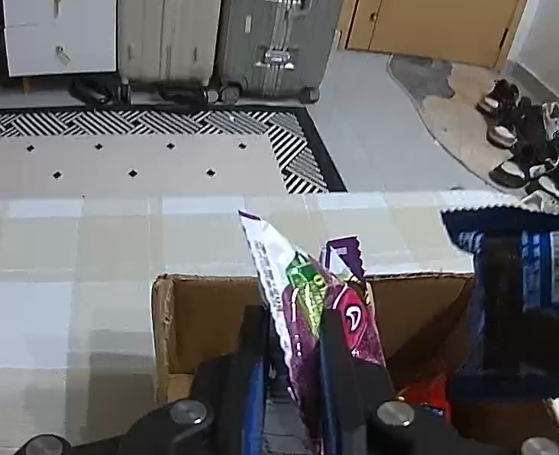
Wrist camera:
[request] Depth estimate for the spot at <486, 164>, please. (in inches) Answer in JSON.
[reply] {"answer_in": 65.8}
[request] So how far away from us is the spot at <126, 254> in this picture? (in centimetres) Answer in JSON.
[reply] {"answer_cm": 43.0}
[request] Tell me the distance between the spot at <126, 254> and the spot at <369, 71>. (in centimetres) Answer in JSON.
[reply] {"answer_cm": 189.4}
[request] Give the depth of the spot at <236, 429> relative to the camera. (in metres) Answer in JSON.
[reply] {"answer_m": 0.076}
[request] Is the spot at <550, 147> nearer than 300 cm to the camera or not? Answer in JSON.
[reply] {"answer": true}
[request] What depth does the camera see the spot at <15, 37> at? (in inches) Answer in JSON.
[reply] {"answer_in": 50.3}
